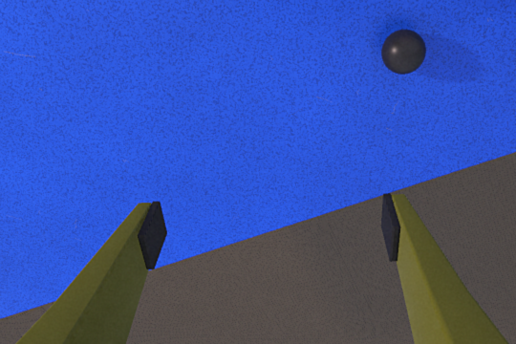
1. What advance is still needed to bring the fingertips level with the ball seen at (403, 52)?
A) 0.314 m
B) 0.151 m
B
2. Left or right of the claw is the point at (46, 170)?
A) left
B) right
A
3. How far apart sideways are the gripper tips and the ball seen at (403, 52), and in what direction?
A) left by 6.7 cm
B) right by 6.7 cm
B
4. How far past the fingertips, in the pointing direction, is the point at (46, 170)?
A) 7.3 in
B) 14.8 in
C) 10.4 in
A
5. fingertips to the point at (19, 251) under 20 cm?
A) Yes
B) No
B
